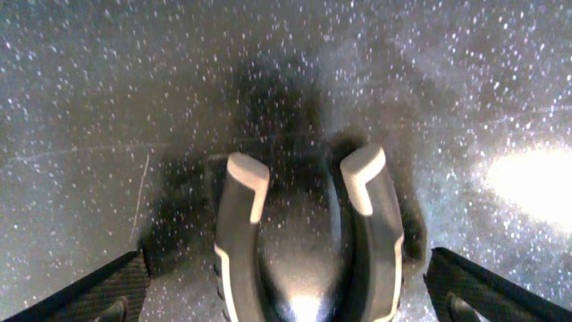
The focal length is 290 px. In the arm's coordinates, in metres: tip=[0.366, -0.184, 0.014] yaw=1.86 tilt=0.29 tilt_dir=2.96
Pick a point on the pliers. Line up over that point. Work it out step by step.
Pliers: at (238, 220)
Spot straight below the gripper: (280, 268)
Gap right in the image: about -0.013 m
Gap up in the image: about 0.023 m
Image right, in the arm's axes = (cos(yaw), sin(yaw)) = (cos(1.86), sin(1.86)) = (-0.285, 0.958)
Image up, in the arm's axes = (-sin(yaw), cos(yaw)) = (-0.958, -0.285)
Move = gap right * image right + gap up * image up = -0.013 * (-0.285, 0.958) + 0.023 * (-0.958, -0.285) = (-0.018, -0.019) m
Target = tip + move = (0.366, -0.184) + (-0.018, -0.019) = (0.348, -0.203) m
Length of the move = sqrt((-0.018)^2 + (-0.019)^2) = 0.026 m
Lined up to begin with (within 0.02 m)? 0.026 >= 0.02, so no
